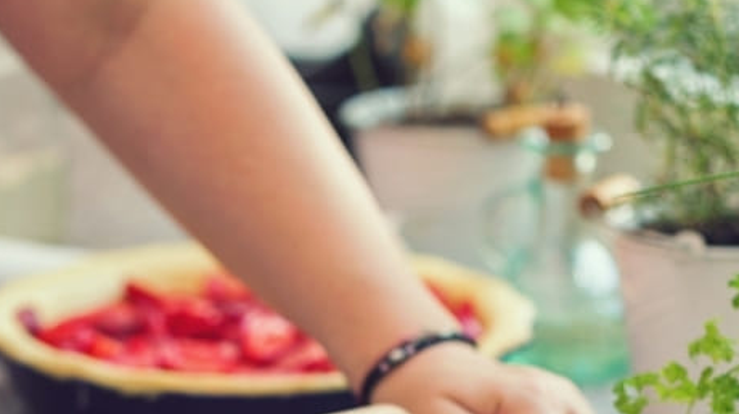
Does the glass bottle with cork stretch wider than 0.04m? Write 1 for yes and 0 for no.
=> 1
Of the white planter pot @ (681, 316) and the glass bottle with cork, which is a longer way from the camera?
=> The glass bottle with cork is more distant.
